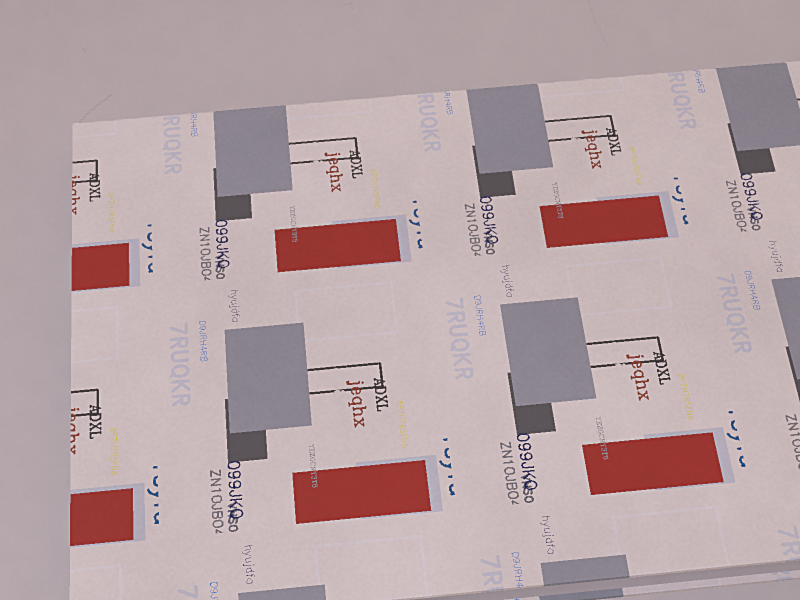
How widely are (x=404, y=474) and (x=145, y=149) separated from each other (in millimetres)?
97

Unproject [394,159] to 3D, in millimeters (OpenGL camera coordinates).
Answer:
(-1, 31, -347)

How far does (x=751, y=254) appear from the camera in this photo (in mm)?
334

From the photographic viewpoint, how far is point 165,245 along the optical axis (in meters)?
0.336

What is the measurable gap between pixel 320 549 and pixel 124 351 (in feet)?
0.196

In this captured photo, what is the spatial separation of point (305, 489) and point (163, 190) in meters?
0.078

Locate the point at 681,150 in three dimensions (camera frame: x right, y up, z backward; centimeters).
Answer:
(6.2, 3.3, -34.8)

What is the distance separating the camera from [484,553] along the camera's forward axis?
300 millimetres

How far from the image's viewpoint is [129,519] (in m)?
0.304

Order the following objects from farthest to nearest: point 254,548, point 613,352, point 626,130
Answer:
point 626,130 → point 613,352 → point 254,548

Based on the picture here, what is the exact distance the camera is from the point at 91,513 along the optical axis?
11.99 inches

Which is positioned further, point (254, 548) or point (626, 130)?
point (626, 130)

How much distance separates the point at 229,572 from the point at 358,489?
3.0 centimetres

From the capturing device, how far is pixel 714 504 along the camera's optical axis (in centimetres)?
30.4

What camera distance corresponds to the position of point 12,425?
0.327m

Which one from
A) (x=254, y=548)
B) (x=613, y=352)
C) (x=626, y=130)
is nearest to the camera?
(x=254, y=548)

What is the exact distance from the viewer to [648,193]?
342 millimetres

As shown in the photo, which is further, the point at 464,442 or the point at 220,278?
the point at 220,278

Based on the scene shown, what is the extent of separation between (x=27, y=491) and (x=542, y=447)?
0.104m

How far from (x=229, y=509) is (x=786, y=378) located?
4.51 inches

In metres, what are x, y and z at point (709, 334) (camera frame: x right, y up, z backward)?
(0.064, -0.007, -0.324)

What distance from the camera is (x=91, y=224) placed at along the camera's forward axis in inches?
13.35

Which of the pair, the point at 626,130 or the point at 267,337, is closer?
the point at 267,337
